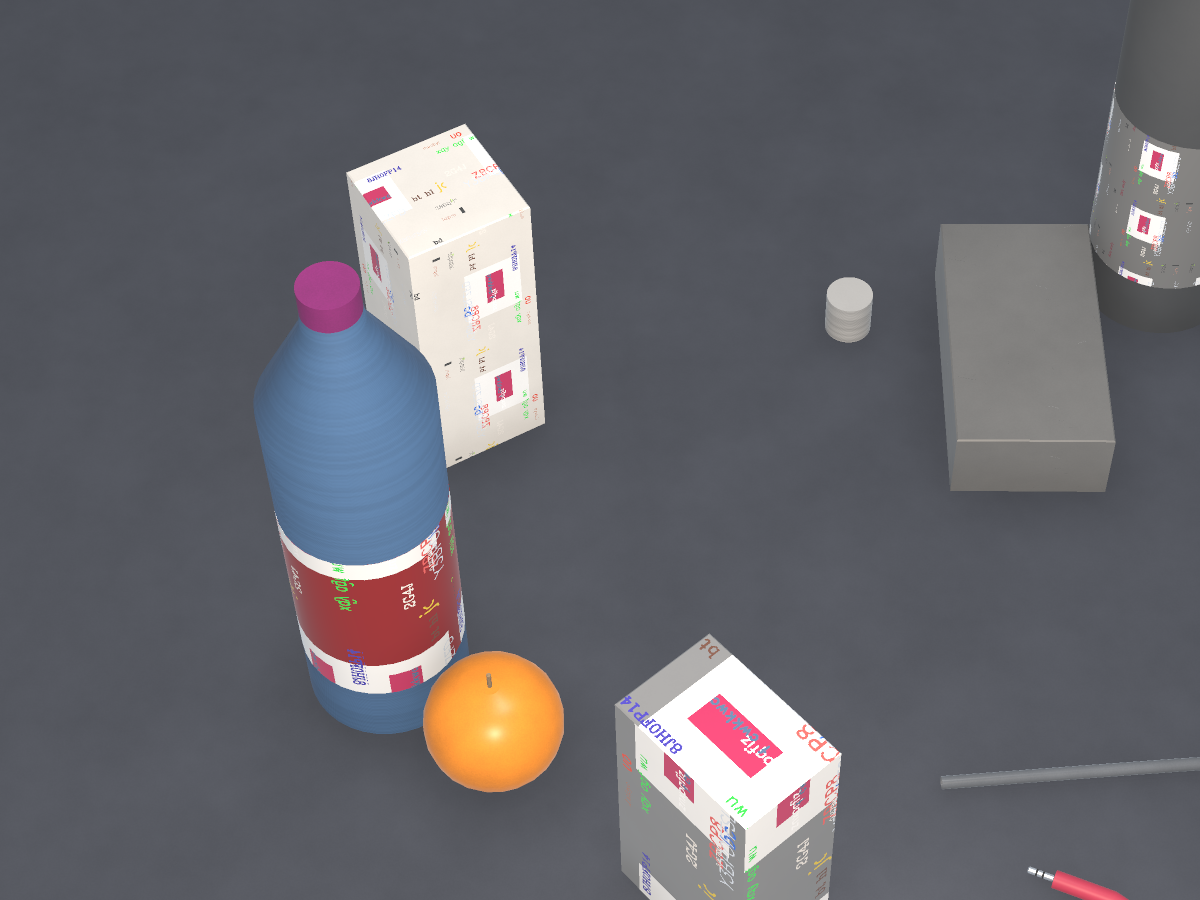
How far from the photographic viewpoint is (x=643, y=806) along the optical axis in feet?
4.016

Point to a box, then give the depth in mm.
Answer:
(1022, 359), 1450 mm

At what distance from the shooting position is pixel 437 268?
1.343 meters

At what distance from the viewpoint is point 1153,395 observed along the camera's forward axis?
1.492 meters

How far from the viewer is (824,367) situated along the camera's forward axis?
1512 mm

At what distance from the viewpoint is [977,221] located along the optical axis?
5.194 ft

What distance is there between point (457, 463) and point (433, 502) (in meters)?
0.238

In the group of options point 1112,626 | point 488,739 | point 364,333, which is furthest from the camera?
point 1112,626

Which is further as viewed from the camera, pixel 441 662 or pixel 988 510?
pixel 988 510

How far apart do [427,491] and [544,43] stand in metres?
0.557

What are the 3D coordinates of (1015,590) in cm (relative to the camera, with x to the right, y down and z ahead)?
(23.2, 7.8, 140.7)

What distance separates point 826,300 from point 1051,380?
0.152 meters

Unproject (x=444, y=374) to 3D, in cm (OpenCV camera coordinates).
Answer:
(-8.7, -4.2, 140.9)

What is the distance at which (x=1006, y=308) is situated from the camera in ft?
4.838

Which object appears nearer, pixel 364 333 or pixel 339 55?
pixel 364 333

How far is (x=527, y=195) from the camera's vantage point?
1.608 metres

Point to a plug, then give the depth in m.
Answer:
[1077,886], 1.281 m

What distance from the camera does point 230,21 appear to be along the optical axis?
1.718 m

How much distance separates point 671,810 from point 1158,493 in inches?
16.03
